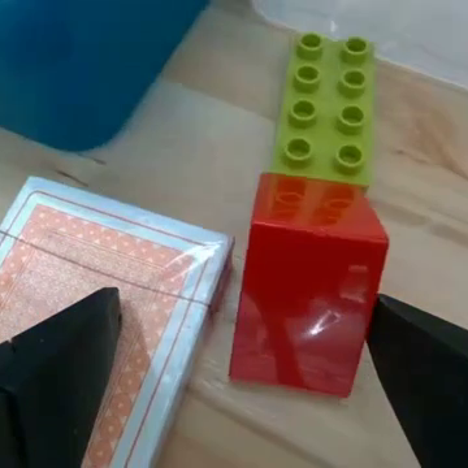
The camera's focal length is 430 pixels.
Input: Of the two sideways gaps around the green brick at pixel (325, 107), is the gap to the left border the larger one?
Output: Yes
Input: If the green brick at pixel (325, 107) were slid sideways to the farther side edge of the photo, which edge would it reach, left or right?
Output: Left
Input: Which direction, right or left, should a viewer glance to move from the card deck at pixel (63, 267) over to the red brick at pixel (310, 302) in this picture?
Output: Right
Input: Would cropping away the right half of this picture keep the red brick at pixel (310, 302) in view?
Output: No
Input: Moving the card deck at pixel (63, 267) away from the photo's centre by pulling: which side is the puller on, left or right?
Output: Left
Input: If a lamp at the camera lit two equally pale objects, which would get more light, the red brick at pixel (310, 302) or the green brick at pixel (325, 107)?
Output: The red brick
